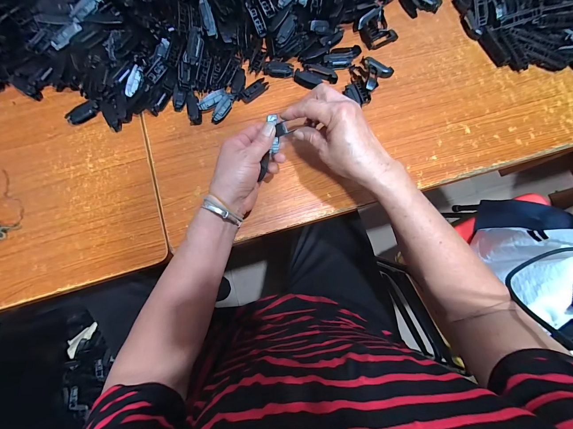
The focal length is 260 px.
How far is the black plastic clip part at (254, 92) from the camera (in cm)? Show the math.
Edges: (241, 100), (267, 81)
Actual span ≈ 5.1 cm
Span in pixels = √((267 − 241)² + (100 − 81)²) = 32 px
Distance = focal length × actual span / span in pixels = 260 × 5.1 / 32 = 41.4 cm
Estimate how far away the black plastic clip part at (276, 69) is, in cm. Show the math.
Edges: (262, 67), (293, 71)
Actual span ≈ 5.0 cm
Span in pixels = √((293 − 262)² + (71 − 67)²) = 31 px
Distance = focal length × actual span / span in pixels = 260 × 5.0 / 31 = 41.9 cm
